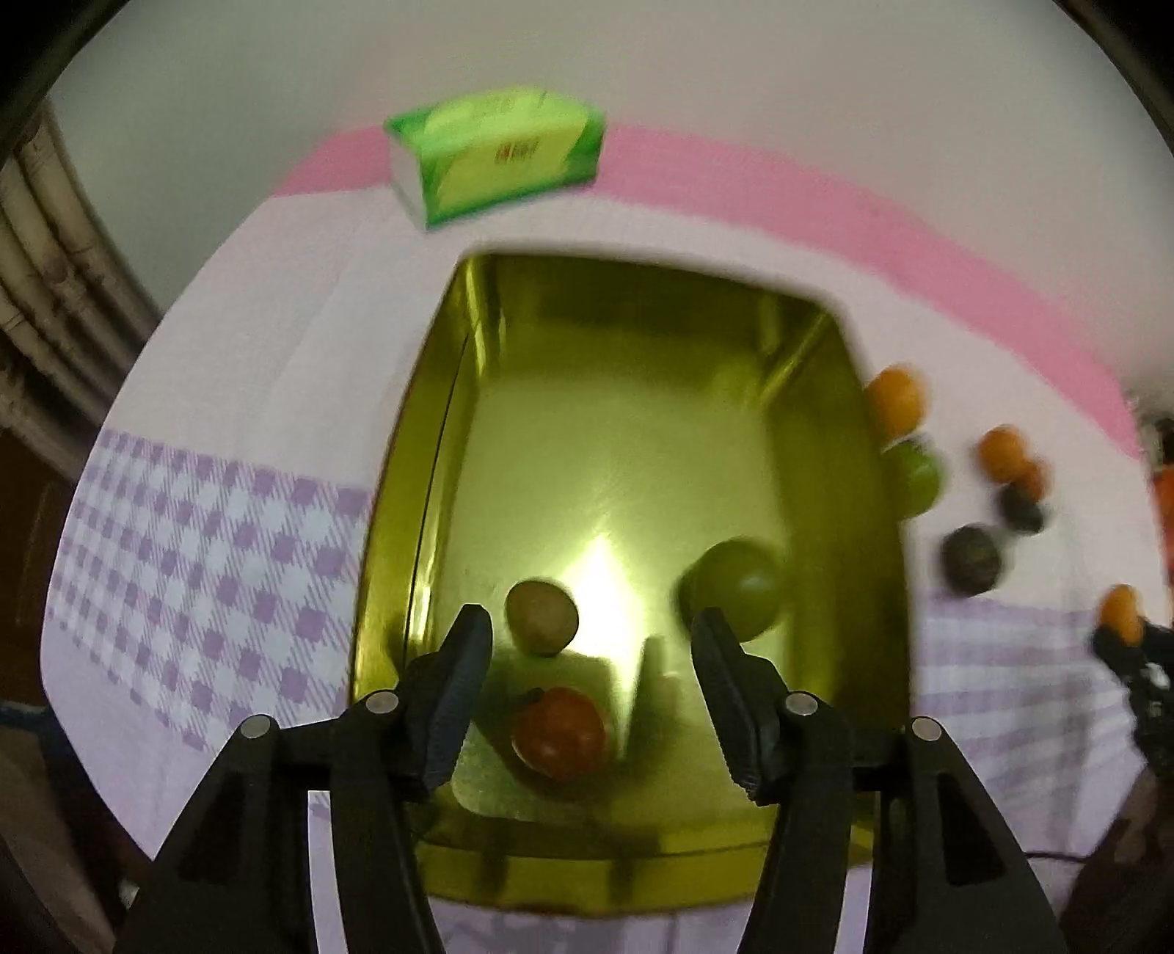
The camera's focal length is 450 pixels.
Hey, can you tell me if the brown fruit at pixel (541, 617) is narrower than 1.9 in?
Yes
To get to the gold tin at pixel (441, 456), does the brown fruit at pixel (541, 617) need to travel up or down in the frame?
up
